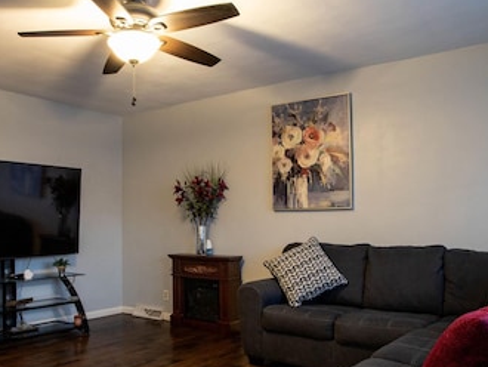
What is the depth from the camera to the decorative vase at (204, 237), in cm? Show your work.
Edge pixels: (202, 223), (203, 255)
Actual span across the line of sight: about 36.0 cm
Span in pixels = sqrt((203 - 202)^2 + (255 - 223)^2) = 32 px
Focal length: about 460 px
Depth = focal length * actual span / span in pixels = 460 * 36.0 / 32 = 517.5 cm
